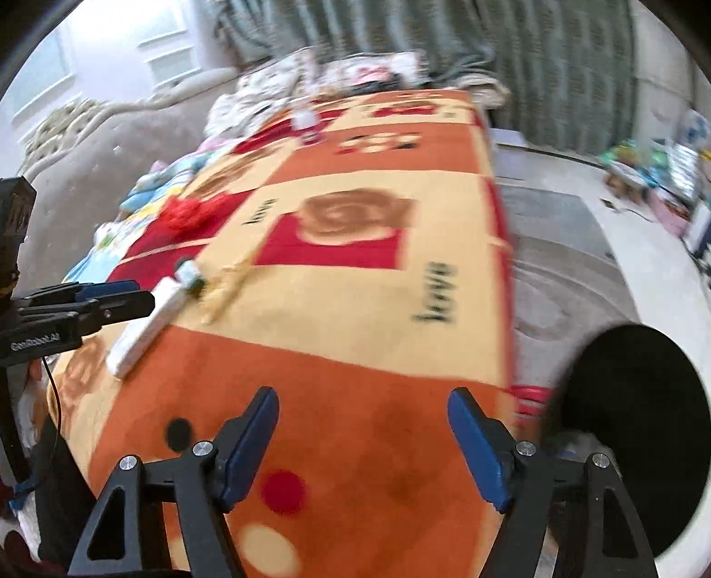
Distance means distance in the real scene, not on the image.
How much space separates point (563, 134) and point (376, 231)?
7.032 ft

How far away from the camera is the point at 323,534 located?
0.344ft

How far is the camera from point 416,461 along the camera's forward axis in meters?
0.125

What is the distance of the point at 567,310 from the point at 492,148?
0.813 metres

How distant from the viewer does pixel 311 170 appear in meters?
0.406

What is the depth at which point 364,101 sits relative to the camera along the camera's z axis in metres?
0.773

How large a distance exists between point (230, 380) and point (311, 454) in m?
0.085

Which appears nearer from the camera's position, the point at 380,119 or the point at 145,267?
the point at 145,267

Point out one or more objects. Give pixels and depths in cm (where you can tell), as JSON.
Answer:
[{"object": "blanket", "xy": [356, 286], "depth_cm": 21.8}, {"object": "white box", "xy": [147, 322]}, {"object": "yellow wrapper", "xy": [230, 284], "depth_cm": 23.8}, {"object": "packet", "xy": [190, 272], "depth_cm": 25.3}, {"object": "black bin", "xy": [639, 433]}]

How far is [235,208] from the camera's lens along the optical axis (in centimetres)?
38.4

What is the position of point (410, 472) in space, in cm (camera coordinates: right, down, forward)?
(2.9, 9.4, 12.1)

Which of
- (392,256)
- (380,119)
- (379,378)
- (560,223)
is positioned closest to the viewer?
(379,378)

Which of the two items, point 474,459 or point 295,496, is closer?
point 474,459

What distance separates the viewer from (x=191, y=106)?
4.278ft

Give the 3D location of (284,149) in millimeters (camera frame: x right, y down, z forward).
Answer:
(-148, -299, 532)

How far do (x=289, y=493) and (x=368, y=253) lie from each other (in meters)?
0.191

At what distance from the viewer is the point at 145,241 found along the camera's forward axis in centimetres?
43.2

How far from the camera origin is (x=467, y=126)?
45.7 cm
